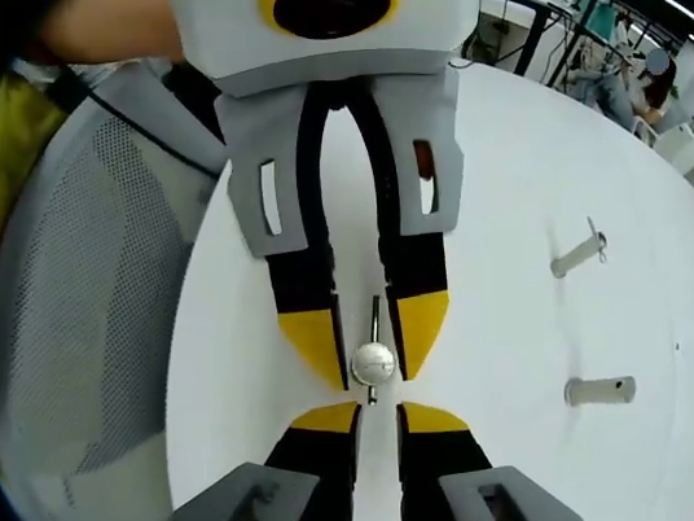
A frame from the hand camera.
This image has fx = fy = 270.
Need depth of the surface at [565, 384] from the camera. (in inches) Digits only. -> 6.1
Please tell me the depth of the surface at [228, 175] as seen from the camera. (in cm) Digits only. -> 24.8
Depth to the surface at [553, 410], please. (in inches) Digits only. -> 5.8
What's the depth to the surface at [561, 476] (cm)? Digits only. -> 11.9
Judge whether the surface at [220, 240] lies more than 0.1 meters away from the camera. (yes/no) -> yes
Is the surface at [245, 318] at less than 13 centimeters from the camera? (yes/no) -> no
